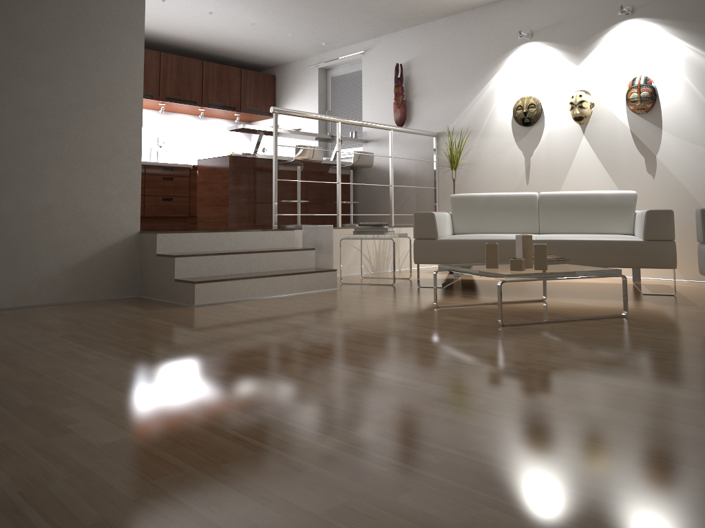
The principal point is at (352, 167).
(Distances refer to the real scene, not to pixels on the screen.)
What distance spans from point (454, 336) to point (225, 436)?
57.1 inches

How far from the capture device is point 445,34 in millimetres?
6818

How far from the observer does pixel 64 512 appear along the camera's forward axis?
1091 mm

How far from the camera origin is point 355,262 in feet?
18.9

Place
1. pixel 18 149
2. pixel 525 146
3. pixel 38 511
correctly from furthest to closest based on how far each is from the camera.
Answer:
pixel 525 146 → pixel 18 149 → pixel 38 511

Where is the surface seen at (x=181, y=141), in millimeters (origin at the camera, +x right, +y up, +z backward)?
(-2416, 364, -8515)

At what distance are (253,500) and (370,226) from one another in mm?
3882

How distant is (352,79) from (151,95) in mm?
2585

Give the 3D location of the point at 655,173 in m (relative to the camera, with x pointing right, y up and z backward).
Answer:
(2.59, -0.05, -5.15)

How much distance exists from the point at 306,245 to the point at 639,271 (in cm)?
270

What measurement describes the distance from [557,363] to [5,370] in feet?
6.46

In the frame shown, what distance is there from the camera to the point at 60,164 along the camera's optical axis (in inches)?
154

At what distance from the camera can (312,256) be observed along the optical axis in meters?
4.71

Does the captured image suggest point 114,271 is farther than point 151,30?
No

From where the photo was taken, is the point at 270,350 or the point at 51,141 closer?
the point at 270,350

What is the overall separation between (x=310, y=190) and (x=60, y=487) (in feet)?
19.4

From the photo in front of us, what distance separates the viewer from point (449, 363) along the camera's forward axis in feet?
7.21

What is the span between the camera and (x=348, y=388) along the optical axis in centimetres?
188

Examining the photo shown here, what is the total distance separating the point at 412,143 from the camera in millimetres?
7064

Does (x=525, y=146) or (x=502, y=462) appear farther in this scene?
(x=525, y=146)

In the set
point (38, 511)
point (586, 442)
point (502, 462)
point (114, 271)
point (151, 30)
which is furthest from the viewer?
point (151, 30)

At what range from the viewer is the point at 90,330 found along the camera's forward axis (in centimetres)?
291

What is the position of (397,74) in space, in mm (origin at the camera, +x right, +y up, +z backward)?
(536, 1107, -7161)
